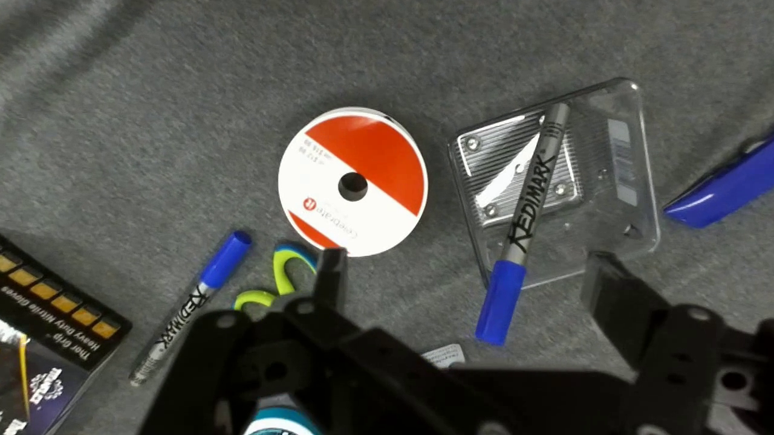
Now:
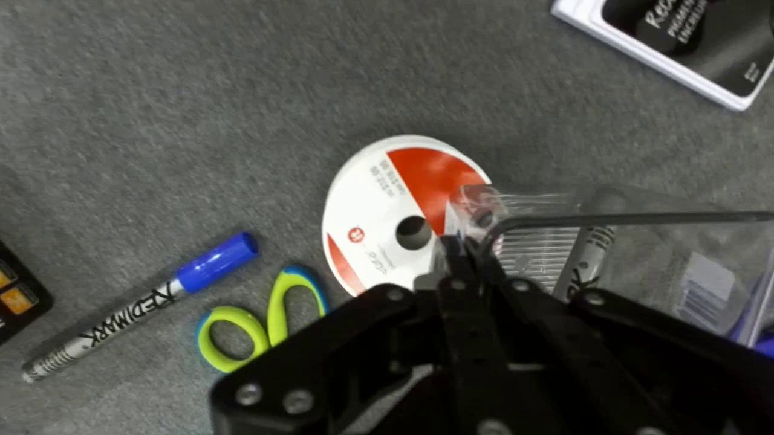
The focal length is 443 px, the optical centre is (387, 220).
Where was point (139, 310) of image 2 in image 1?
[185, 312]
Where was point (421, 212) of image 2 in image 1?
[352, 169]
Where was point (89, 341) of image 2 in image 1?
[162, 344]
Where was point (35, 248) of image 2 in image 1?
[107, 290]
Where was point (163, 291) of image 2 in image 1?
[196, 293]
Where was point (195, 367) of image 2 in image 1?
hidden
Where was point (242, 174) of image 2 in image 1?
[219, 189]
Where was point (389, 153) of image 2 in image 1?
[307, 132]
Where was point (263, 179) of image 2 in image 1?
[236, 187]
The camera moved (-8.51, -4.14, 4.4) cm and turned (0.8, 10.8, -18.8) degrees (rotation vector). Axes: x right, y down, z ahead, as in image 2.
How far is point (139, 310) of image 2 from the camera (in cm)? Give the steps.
Same point in image 1: (185, 312)
Lens distortion: small
Corrected for the turn = (185, 312) rotated by (-0.8, -10.8, 18.8) degrees = (50, 236)
Parallax in x = 50 - 139 = -89 px
Pixels from centre = 50 - 387 = -337 px
Depth = (focal length * move right - pixels from centre * move ahead) / parallax = (443 * (-8.51) - (-337) * 4.4) / (-89) = (-3769.93 - (-1482.8)) / (-89) = -2287.13 / (-89) = 25.7 cm
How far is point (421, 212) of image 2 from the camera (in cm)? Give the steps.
Same point in image 1: (352, 169)
Lens distortion: small
Corrected for the turn = (352, 169) rotated by (-0.8, -10.8, 18.8) degrees = (285, 151)
Parallax in x = 285 - 421 = -136 px
Pixels from centre = 285 - 387 = -102 px
Depth = (focal length * move right - pixels from centre * move ahead) / parallax = (443 * (-8.51) - (-102) * 4.4) / (-136) = (-3769.93 - (-448.8)) / (-136) = -3321.13 / (-136) = 24.4 cm
